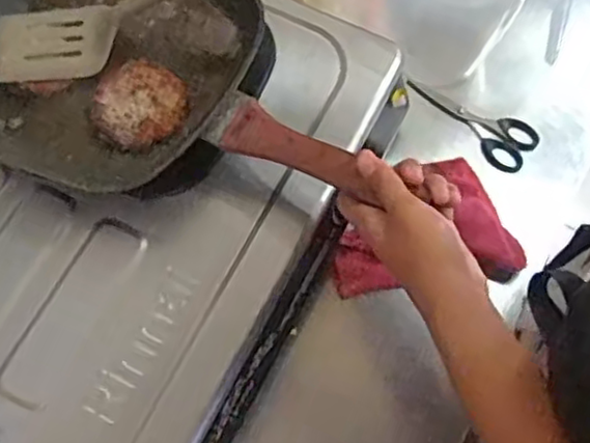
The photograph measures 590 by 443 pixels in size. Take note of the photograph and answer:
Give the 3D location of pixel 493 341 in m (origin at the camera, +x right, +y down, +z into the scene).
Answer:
(0.130, 0.079, 0.463)

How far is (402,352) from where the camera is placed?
686mm

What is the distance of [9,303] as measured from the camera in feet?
2.000

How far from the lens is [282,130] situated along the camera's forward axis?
1.836ft

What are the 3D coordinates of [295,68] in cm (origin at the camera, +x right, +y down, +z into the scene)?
(0.1, -14.6, 67.4)

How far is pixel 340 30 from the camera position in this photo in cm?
66.9

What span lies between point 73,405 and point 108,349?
0.048m

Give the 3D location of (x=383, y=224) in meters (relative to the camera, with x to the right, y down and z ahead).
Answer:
(0.062, 0.002, 0.497)

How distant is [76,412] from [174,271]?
0.425 ft

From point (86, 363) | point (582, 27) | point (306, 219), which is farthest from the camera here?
point (582, 27)

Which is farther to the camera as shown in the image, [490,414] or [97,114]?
[97,114]

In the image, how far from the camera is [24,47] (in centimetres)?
62.9

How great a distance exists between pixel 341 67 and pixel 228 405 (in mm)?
319

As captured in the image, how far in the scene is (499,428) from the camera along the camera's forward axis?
0.434 meters

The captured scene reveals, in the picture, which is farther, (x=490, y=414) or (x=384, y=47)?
(x=384, y=47)

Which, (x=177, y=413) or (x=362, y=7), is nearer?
(x=177, y=413)

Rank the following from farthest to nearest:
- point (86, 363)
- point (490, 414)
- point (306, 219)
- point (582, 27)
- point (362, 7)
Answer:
1. point (362, 7)
2. point (582, 27)
3. point (306, 219)
4. point (86, 363)
5. point (490, 414)

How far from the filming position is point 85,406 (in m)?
0.570

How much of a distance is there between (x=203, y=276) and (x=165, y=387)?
9.3cm

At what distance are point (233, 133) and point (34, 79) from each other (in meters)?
0.185

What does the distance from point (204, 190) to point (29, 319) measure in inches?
6.93

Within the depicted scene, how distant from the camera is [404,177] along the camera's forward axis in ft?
1.697

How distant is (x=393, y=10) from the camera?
29.94 inches
